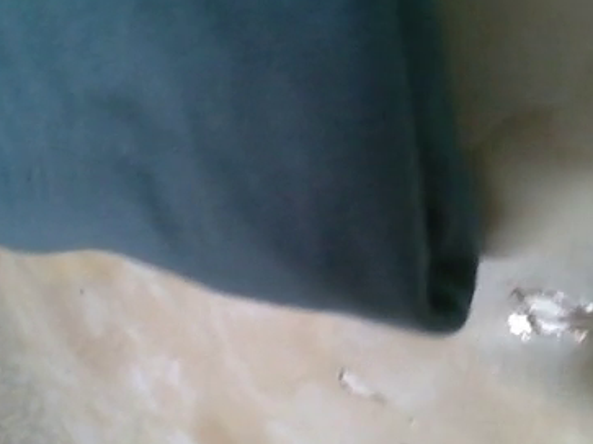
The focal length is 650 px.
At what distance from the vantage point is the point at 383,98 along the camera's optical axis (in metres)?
0.083

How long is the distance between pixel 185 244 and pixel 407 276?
45 millimetres

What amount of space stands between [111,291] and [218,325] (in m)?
0.054

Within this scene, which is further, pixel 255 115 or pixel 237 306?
pixel 237 306

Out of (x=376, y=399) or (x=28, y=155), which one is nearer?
(x=376, y=399)

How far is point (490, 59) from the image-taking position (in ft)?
0.278

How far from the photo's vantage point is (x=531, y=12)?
7.9 centimetres

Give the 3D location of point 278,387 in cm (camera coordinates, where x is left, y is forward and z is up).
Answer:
(0.4, 15.6, -4.1)

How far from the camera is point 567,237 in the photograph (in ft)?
0.285

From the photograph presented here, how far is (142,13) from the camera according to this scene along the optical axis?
4.24 inches

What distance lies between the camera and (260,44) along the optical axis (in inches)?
3.59

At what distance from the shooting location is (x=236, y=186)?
0.340ft

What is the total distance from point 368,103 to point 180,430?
16.1cm

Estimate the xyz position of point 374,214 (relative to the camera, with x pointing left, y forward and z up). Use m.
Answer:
(-0.011, 0.089, 0.001)

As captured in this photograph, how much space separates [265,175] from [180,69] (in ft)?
0.075

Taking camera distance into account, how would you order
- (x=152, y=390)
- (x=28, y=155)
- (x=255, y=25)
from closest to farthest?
1. (x=255, y=25)
2. (x=28, y=155)
3. (x=152, y=390)

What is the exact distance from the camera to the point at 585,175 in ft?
0.268

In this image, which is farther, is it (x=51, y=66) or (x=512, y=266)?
(x=51, y=66)

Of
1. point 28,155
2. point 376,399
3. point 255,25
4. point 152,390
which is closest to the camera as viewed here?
point 255,25

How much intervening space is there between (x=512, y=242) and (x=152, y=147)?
0.209 feet

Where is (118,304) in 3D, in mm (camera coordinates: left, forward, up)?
(56, 204, -26)

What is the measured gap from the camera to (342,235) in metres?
0.093

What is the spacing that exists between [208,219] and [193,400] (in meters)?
0.101
